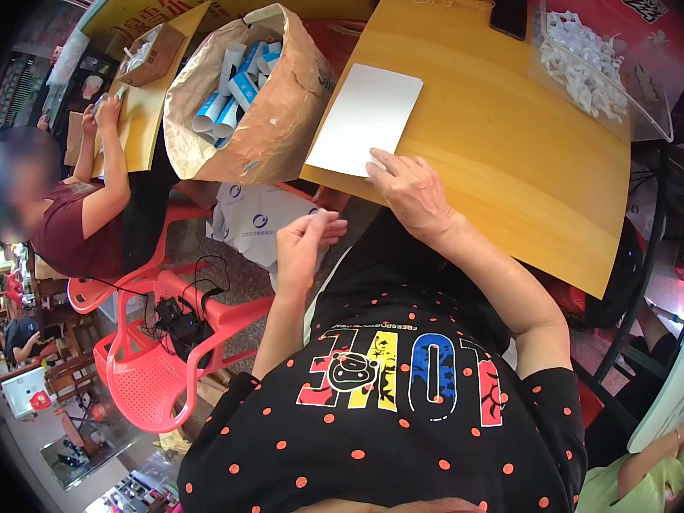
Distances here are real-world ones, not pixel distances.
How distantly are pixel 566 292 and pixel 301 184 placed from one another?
0.692m

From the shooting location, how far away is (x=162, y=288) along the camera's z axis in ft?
2.790

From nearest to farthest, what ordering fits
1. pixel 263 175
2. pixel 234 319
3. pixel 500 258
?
pixel 500 258, pixel 263 175, pixel 234 319

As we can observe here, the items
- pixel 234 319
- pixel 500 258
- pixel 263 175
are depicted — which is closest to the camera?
pixel 500 258

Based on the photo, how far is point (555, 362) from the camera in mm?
203

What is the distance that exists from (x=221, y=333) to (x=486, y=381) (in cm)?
75.4

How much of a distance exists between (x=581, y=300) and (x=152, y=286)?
4.454 feet

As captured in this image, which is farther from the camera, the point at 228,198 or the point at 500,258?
the point at 228,198

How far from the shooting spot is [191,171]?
405 mm

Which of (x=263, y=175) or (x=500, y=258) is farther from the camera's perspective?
(x=263, y=175)

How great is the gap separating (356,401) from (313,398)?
0.043 m

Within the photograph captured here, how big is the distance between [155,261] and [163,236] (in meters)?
0.113

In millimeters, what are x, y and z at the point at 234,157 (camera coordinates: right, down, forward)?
(-173, -156, 374)

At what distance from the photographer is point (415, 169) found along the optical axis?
11.49 inches

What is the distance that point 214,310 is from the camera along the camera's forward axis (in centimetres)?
77.6

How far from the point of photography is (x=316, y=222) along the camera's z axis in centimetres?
35.1

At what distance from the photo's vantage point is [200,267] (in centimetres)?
115.5

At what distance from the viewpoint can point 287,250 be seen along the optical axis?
1.140 ft

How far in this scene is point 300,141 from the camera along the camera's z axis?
0.481 metres

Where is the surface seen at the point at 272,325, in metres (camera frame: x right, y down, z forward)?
(-0.102, 0.099, 0.363)

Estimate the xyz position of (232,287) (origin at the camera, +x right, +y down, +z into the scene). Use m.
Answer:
(-0.502, 0.143, 1.122)

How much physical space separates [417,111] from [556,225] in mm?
291

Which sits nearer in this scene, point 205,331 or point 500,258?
point 500,258
